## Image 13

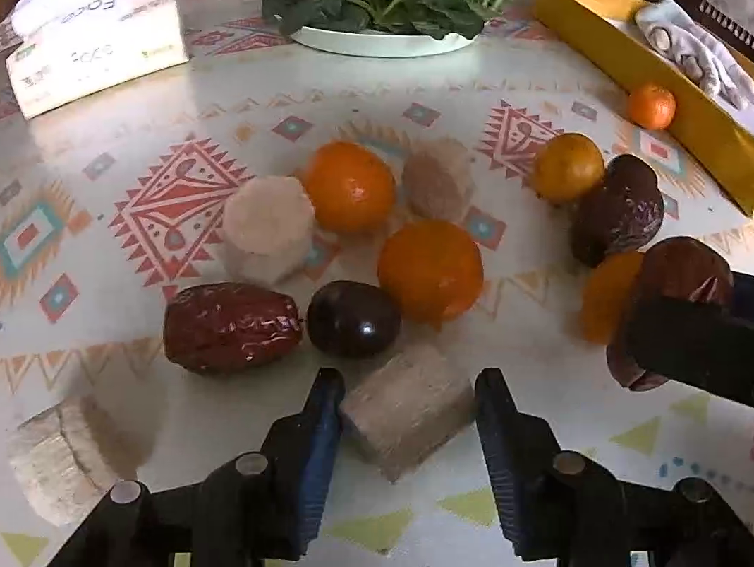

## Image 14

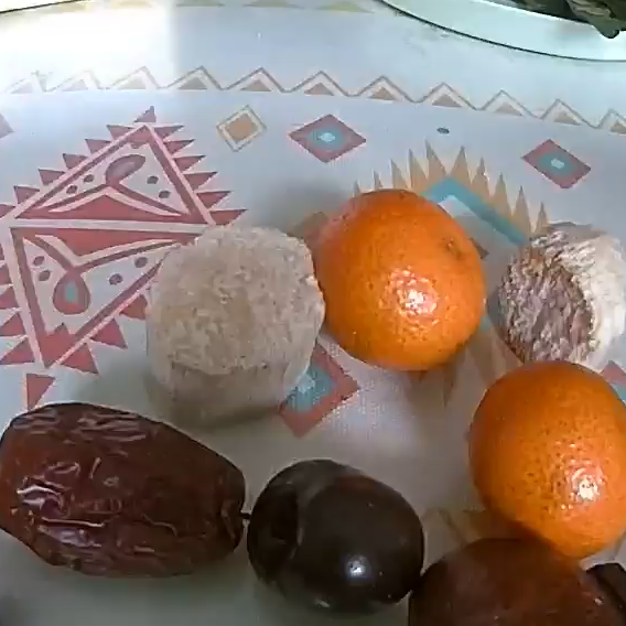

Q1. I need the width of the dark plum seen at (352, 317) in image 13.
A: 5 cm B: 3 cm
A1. B

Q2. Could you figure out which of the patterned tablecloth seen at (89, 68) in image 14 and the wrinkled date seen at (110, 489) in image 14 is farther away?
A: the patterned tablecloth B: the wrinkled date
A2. A

